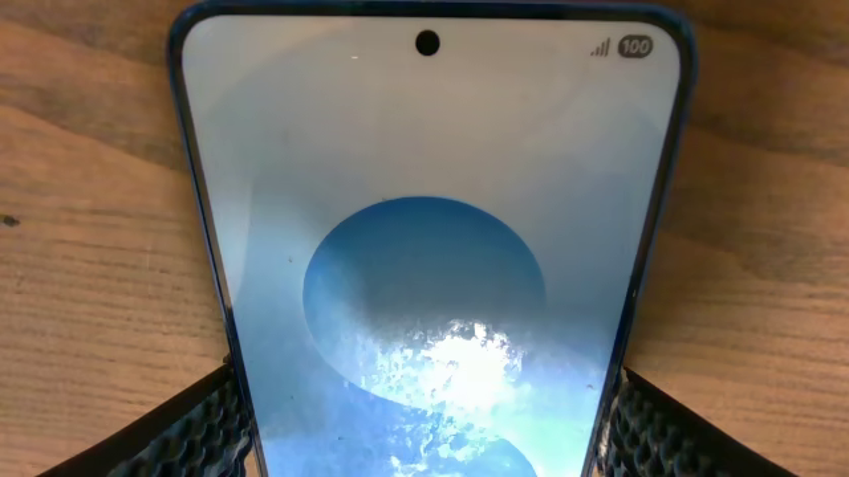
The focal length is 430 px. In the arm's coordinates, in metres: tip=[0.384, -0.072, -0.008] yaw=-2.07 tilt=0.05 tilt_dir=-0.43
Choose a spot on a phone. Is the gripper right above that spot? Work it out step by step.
Phone: pixel (431, 139)
Where the gripper would land: (423, 391)
Gap right in the image ≈ 0.000 m
Gap up in the image ≈ 0.056 m
Image right, in the arm's axes = (cos(yaw), sin(yaw)) = (cos(-2.07), sin(-2.07)) = (-0.479, -0.878)
Image up, in the arm's axes = (-sin(yaw), cos(yaw)) = (0.878, -0.479)
Move = gap right · image right + gap up · image up = 0.000 · (-0.479, -0.878) + 0.056 · (0.878, -0.479) = (0.049, -0.027) m
Target = tip + move = (0.384, -0.072) + (0.049, -0.027) = (0.433, -0.099) m
Length of the move = √(0.049² + (-0.027)²) = 0.056 m
Lined up (within 0.02 m)? 0.056 ≥ 0.02, so no
